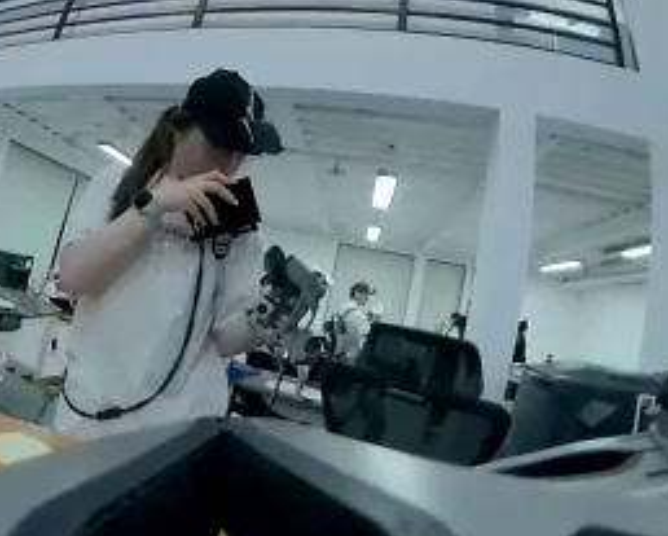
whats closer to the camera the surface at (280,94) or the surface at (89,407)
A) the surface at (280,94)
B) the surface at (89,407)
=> B) the surface at (89,407)
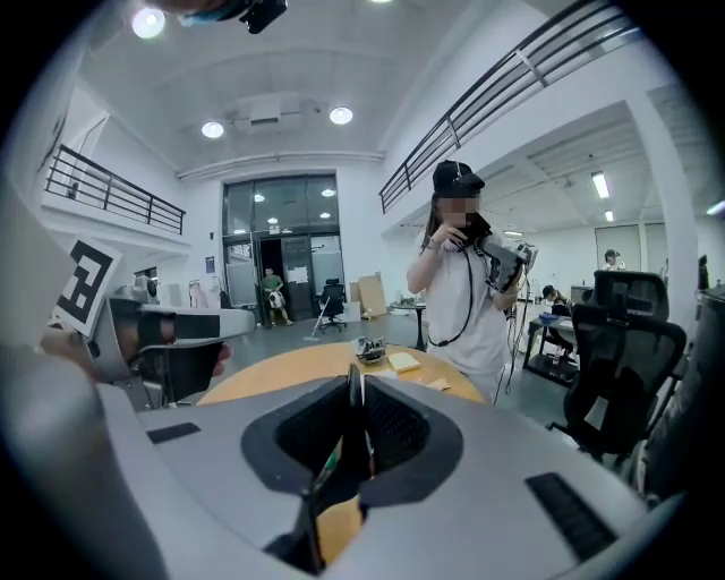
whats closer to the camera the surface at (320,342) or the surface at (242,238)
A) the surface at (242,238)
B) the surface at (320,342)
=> B) the surface at (320,342)
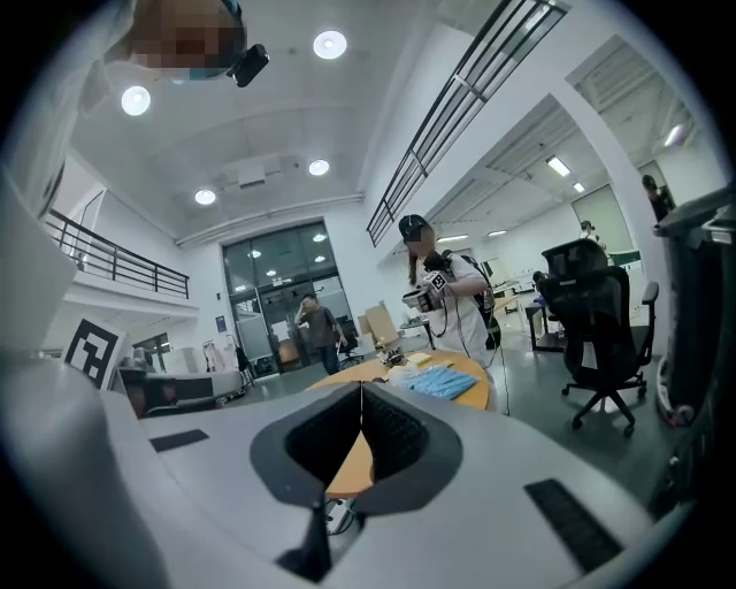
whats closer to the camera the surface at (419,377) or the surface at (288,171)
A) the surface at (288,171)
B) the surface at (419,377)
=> B) the surface at (419,377)
